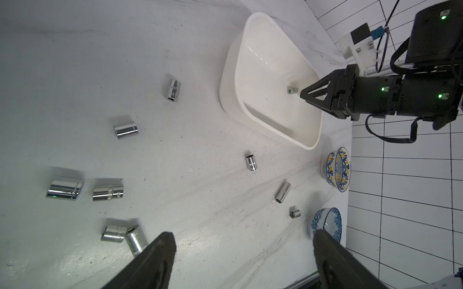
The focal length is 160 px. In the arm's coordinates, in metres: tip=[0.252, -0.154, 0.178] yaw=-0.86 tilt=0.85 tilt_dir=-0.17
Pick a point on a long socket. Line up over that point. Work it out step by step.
Long socket: pixel (136, 240)
Where the gripper would land: (157, 187)
Error right in the picture ~ -0.026 m
Error up in the picture ~ -0.053 m
Picture right, in the arm's axes = (cos(yaw), sin(yaw)) = (cos(-0.86), sin(-0.86)) = (0.652, -0.758)
Picture up, in the arm's axes = (-sin(yaw), cos(yaw)) = (0.758, 0.652)
Move = error right * picture right + error up * picture up = -0.026 * (0.652, -0.758) + (-0.053) * (0.758, 0.652) = (-0.057, -0.015) m
Target = tip + move = (0.252, -0.154) + (-0.057, -0.015) = (0.195, -0.169) m
Distance to move = sqrt((-0.057)**2 + (-0.015)**2) = 0.059 m
Lined up to begin with (within 0.02 m)? 0.059 >= 0.02, so no
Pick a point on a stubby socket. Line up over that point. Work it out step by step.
Stubby socket: pixel (114, 233)
Where the gripper would land: (157, 187)
Error right in the picture ~ -0.047 m
Error up in the picture ~ -0.038 m
Picture right, in the arm's axes = (cos(yaw), sin(yaw)) = (cos(-0.86), sin(-0.86)) = (0.652, -0.758)
Picture up, in the arm's axes = (-sin(yaw), cos(yaw)) = (0.758, 0.652)
Move = error right * picture right + error up * picture up = -0.047 * (0.652, -0.758) + (-0.038) * (0.758, 0.652) = (-0.059, 0.011) m
Target = tip + move = (0.252, -0.154) + (-0.059, 0.011) = (0.193, -0.143) m
Distance to move = sqrt((-0.059)**2 + 0.011**2) = 0.060 m
Lined up to begin with (within 0.02 m)? 0.060 >= 0.02, so no
